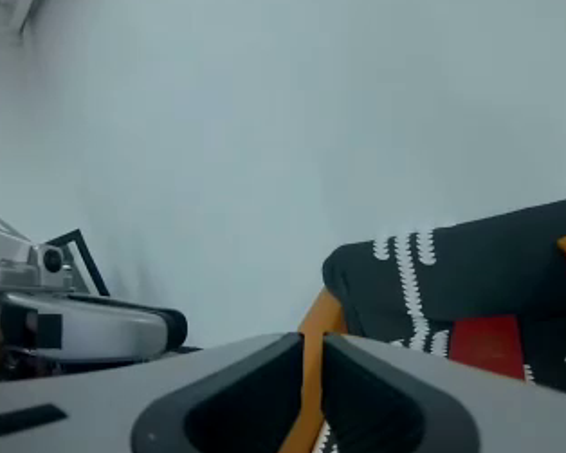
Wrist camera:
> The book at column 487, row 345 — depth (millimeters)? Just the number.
520
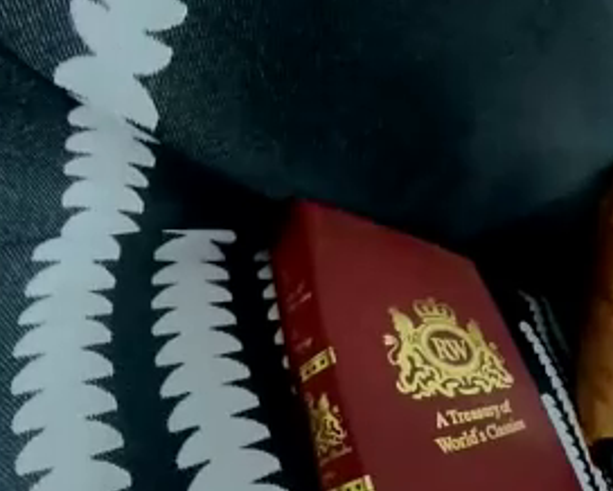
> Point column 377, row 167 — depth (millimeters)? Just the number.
222
